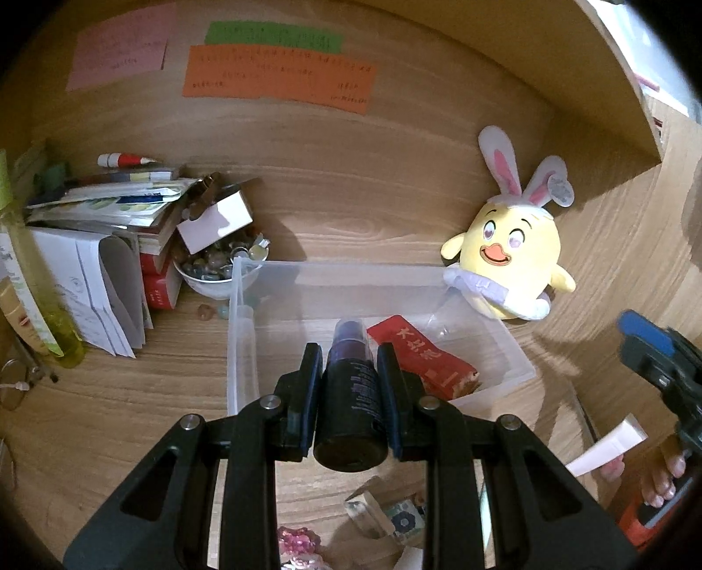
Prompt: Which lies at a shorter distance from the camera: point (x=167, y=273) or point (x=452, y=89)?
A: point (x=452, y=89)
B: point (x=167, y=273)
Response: B

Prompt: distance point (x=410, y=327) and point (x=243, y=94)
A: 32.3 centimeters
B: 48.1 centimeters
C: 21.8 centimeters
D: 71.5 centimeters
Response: A

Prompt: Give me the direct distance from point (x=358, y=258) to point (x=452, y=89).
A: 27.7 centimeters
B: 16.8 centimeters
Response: A

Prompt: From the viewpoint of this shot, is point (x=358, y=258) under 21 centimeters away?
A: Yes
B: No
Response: B

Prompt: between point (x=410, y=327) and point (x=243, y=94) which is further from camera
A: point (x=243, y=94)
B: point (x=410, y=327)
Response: B

